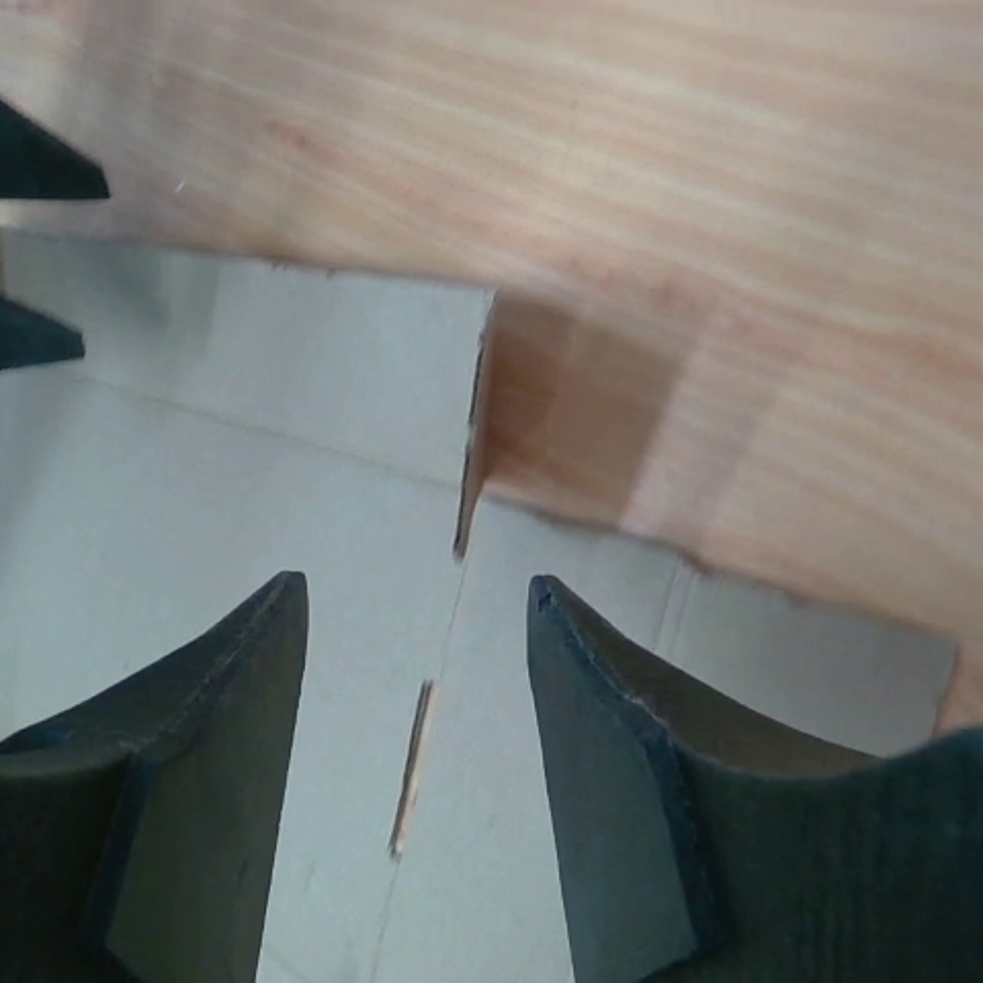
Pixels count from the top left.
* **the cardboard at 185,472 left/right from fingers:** left: 9 cm
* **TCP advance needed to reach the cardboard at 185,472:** 12 cm
